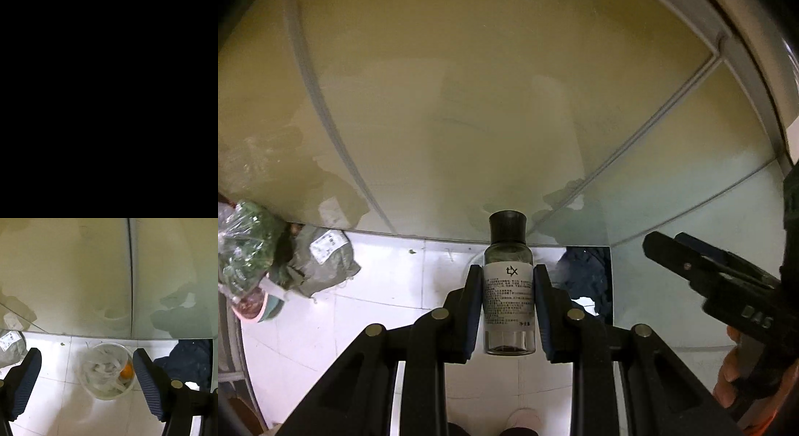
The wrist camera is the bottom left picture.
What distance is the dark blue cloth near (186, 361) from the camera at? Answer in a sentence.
The depth of the dark blue cloth near (186, 361) is 571 mm.
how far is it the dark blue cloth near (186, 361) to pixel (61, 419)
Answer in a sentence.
The distance of the dark blue cloth near (186, 361) from pixel (61, 419) is about 538 mm.
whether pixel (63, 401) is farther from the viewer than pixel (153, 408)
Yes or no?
yes
